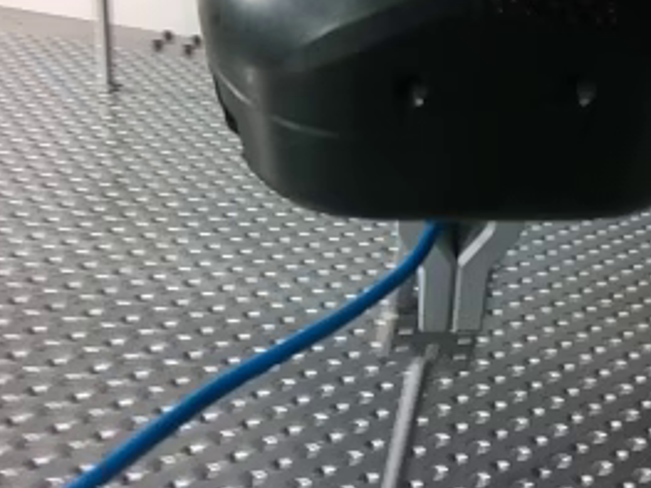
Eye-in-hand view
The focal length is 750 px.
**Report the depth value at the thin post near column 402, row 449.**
About 10.7 inches

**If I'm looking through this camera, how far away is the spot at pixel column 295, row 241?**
About 19.3 inches

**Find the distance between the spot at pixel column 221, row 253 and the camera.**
About 18.6 inches

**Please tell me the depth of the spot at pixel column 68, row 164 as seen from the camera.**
About 21.7 inches

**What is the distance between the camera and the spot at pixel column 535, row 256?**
About 19.8 inches

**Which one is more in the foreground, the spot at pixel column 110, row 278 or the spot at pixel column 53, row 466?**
The spot at pixel column 53, row 466

